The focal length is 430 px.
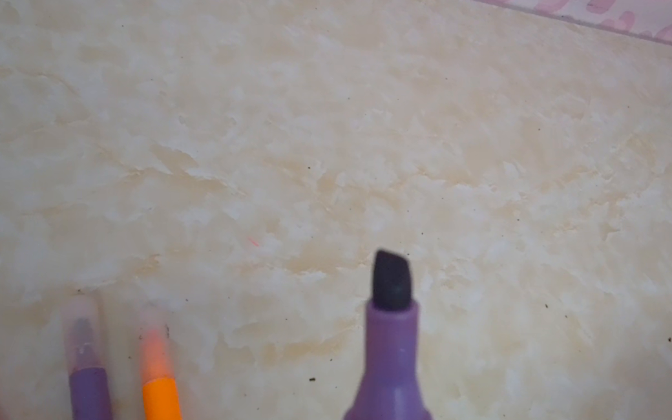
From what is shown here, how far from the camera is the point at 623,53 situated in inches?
20.75

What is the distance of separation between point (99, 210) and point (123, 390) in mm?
100

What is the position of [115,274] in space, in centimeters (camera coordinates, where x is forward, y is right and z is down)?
(24.8, -11.8, 3.5)

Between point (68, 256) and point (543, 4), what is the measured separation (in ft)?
1.865

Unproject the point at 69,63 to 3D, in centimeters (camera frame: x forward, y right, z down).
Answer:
(31.7, -17.1, -8.6)

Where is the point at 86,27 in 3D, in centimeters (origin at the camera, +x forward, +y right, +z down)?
(33.7, -16.9, -11.4)

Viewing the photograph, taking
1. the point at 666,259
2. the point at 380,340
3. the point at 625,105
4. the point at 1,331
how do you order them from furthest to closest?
the point at 625,105, the point at 666,259, the point at 1,331, the point at 380,340

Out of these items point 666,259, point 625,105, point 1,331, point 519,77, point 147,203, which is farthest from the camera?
point 625,105

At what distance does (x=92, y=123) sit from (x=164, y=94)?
0.049 m

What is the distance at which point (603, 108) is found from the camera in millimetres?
454

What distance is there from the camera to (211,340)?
0.239m

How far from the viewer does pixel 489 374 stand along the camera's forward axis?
26.4 centimetres

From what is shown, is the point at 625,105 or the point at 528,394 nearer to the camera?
the point at 528,394

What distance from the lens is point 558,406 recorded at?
0.263m

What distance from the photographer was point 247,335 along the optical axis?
0.245 m

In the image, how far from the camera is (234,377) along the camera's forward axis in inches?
9.10

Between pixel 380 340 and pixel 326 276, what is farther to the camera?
pixel 326 276

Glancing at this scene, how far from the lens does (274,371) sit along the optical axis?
0.777 feet

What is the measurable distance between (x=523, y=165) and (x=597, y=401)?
0.627 ft

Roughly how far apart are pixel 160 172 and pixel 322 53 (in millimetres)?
170

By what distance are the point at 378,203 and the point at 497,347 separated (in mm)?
126

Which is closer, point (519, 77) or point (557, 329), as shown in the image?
point (557, 329)

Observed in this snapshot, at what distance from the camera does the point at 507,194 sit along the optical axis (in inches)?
13.92
